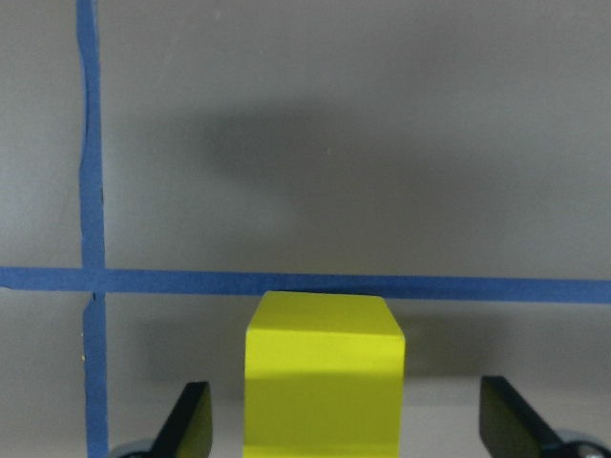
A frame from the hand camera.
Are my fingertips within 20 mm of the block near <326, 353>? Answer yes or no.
no
